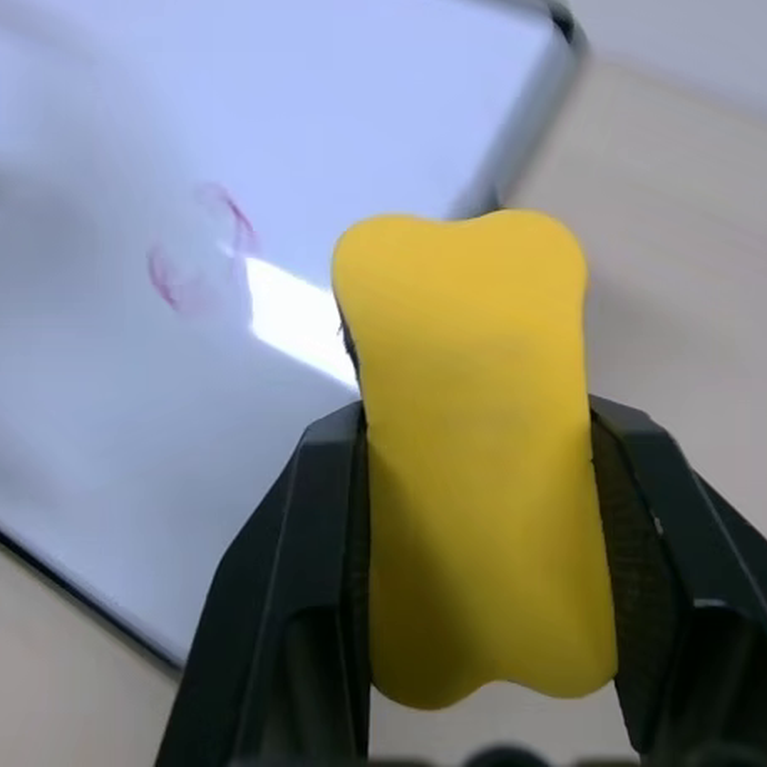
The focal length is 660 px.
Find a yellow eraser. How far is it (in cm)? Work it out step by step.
Location: (473, 468)
Edges: (455, 222), (491, 679)
Apparent size = √((491 - 455)² + (679 - 222)²) = 458 px
Physical size ≈ 6.3 cm
Distance = focal length · physical size / apparent size = 660 · 6.3 / 458 = 9.1 cm
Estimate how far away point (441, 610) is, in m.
0.083
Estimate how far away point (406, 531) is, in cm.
8.4
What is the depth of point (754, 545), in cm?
6.7
